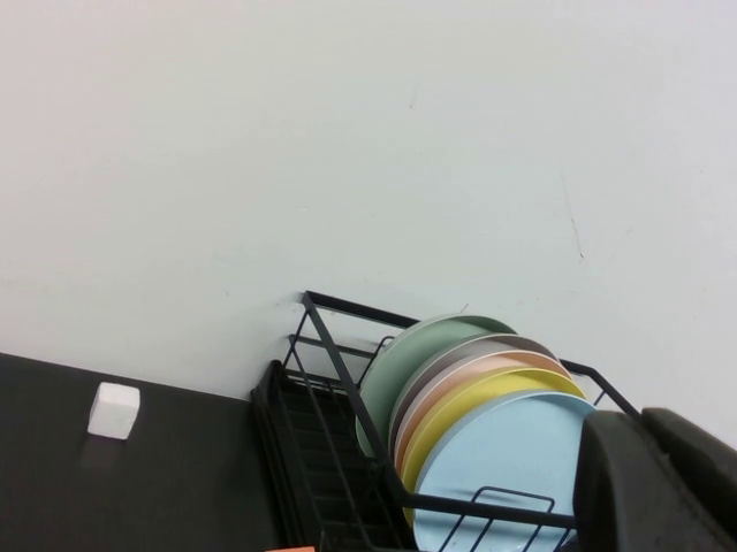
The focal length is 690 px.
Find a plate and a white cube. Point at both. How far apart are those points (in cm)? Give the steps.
Plate: at (515, 443), depth ≈ 61.4 cm
White cube: at (113, 413), depth ≈ 59.8 cm
Gap in the image plane ≈ 34.8 cm
Depth gap = 61.4 - 59.8 = 1.6 cm
Straight-line distance = √(gap in the image plane² + depth gap²) = √(34.8² + 1.6²) = 34.8 cm
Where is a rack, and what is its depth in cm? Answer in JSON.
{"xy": [301, 414], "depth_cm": 75.0}
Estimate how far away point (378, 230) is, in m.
0.736
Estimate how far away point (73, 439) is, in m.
0.585
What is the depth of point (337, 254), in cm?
73.5
